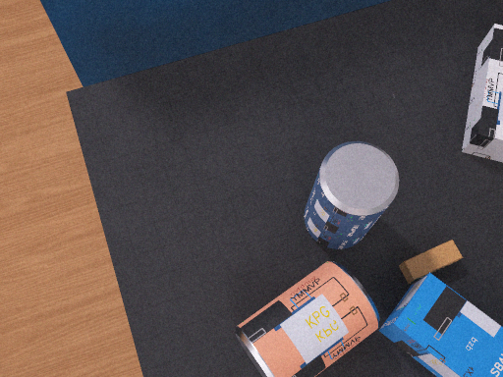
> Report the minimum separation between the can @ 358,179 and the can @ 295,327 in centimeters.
2 centimetres
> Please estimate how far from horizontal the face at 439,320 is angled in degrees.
0°
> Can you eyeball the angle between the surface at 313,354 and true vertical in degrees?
54°
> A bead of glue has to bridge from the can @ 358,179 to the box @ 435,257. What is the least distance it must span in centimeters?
4 centimetres
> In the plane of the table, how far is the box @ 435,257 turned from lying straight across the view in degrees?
24°
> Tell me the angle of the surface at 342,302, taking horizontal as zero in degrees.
2°
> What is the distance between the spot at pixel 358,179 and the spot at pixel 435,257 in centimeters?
14 centimetres
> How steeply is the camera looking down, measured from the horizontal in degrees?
70°
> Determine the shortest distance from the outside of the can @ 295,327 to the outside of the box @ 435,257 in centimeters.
6 centimetres
